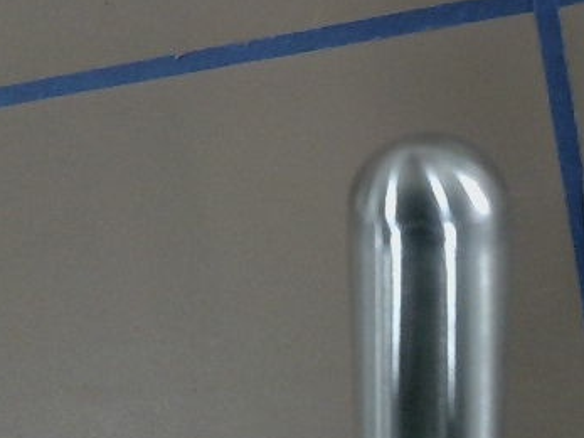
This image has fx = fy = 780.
Find the distance between the spot at pixel <174, 155> and the spot at pixel <185, 346>. [millimetres]
Answer:
Roughly 85 mm.
I'm wondering how far the spot at pixel <559, 396> is from the spot at pixel <135, 384>. [millimetres]
Answer:
Roughly 180 mm.
Please report the distance between the lens and the spot at pixel <559, 396>. [millimetres]
Answer:
Roughly 306 mm.
What is the distance between the camera and the spot at pixel <557, 307> (millimetres)?
Answer:
Roughly 292 mm.
Give the depth of the spot at pixel <174, 155> relative to the camera. [millimetres]
Answer:
Roughly 310 mm.
